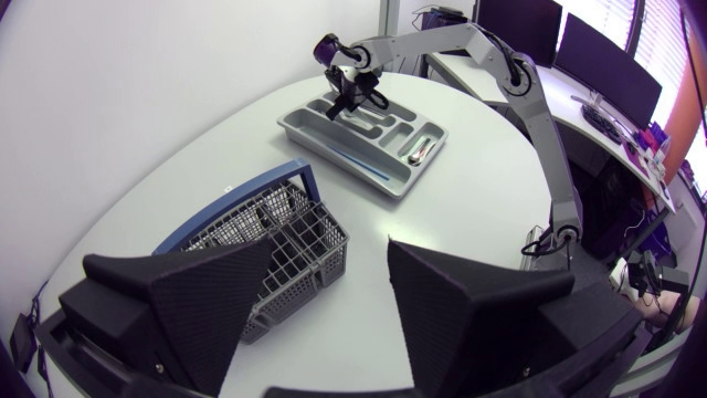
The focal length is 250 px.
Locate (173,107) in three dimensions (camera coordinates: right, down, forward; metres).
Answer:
(-0.474, -0.203, 0.565)

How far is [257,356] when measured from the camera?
0.299m

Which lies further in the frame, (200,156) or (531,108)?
(200,156)

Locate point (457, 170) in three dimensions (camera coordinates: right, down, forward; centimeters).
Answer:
(27.9, -2.3, 56.6)

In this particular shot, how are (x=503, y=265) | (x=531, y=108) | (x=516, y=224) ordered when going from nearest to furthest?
(x=531, y=108), (x=503, y=265), (x=516, y=224)

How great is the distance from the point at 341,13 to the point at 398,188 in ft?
2.734

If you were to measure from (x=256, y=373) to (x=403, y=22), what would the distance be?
5.239 feet

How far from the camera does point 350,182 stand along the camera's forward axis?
0.539 m

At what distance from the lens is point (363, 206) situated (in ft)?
1.632

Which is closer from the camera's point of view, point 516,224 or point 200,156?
point 516,224

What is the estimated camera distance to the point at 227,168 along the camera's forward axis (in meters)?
0.568

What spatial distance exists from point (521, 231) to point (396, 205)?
300mm

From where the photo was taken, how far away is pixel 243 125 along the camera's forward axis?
2.265 ft

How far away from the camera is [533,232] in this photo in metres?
0.407

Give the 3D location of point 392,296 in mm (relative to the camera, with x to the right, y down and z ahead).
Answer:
(81, 190, 373)

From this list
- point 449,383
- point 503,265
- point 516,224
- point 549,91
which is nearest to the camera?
point 449,383

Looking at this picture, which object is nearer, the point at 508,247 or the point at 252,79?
the point at 508,247

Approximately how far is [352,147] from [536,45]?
1.295 metres

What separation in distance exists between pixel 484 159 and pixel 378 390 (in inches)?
23.12

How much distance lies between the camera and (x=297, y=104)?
762 millimetres

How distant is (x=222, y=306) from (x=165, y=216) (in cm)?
54.9

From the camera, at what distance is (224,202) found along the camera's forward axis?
229 millimetres

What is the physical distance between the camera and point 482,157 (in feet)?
1.976
